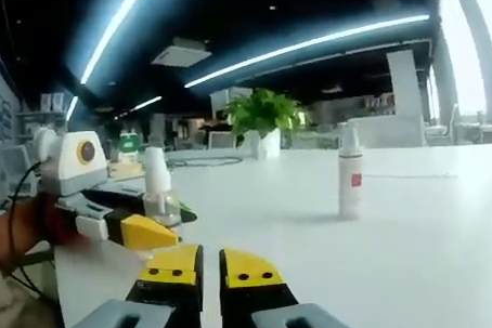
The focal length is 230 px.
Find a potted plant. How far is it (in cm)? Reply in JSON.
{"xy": [263, 114], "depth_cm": 91.5}
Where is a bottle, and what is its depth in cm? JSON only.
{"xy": [350, 152], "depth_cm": 24.3}
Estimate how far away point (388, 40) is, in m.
3.103
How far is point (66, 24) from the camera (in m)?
2.563
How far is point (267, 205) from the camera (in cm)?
36.1
